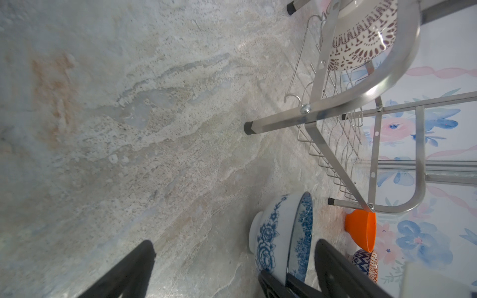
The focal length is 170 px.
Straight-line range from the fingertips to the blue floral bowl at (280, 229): 8.3 cm.
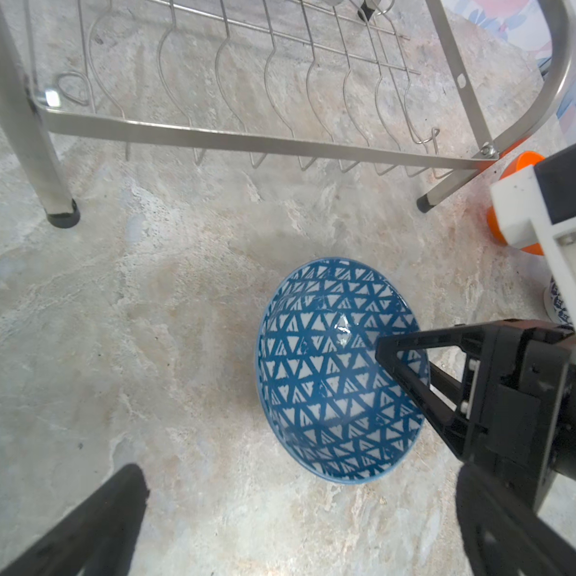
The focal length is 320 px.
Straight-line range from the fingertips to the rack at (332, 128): 29.0 cm.
